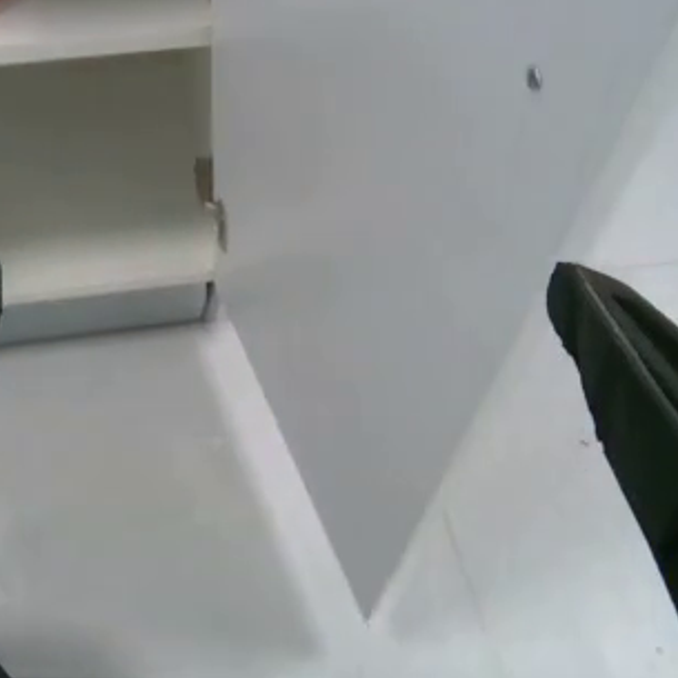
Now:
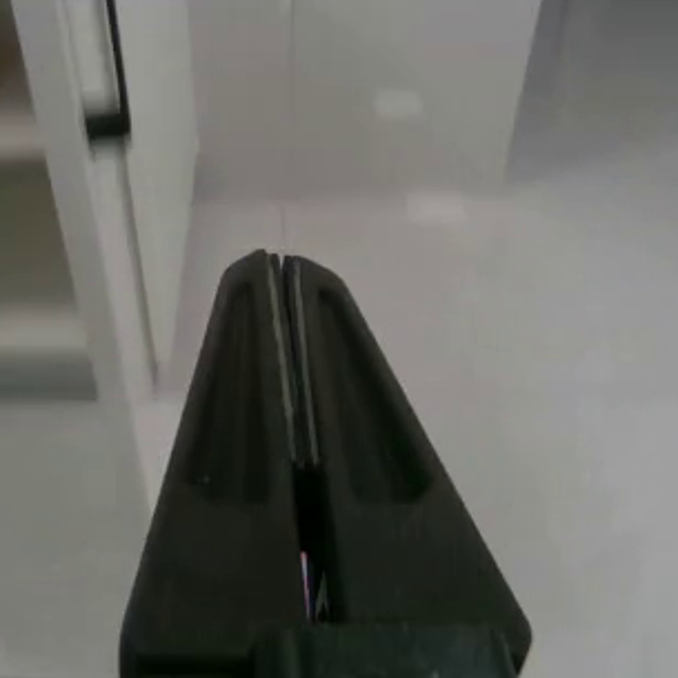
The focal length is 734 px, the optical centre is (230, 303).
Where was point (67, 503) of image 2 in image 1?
[163, 458]
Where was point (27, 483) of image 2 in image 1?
[108, 441]
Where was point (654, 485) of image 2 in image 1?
out of view
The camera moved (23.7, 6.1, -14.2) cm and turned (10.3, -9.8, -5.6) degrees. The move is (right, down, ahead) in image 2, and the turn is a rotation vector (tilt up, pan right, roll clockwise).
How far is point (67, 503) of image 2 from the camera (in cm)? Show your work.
Same point in image 1: (163, 458)
Lens distortion: small
Without the rotation = (163, 458) rotated by (-10.3, 9.8, 5.6) degrees = (266, 601)
Parallax in x = 266 - 67 = 199 px
Pixels from centre = 266 - 230 = 36 px
Depth = (focal length · move right - pixels from centre · move ahead) / parallax = (734 · 23.7 - 36 · (-14.2)) / 199 = (17395.8 - (-511.2)) / 199 = 17907 / 199 = 90.0 cm
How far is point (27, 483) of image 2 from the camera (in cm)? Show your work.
Same point in image 1: (108, 441)
Lens distortion: small
Without the rotation = (108, 441) rotated by (-10.3, 9.8, 5.6) degrees = (212, 574)
Parallax in x = 212 - 27 = 185 px
Pixels from centre = 212 - 230 = -18 px
Depth = (focal length · move right - pixels from centre · move ahead) / parallax = (734 · 23.7 - (-18) · (-14.2)) / 185 = (17395.8 - 255.6) / 185 = 17140.2 / 185 = 92.6 cm
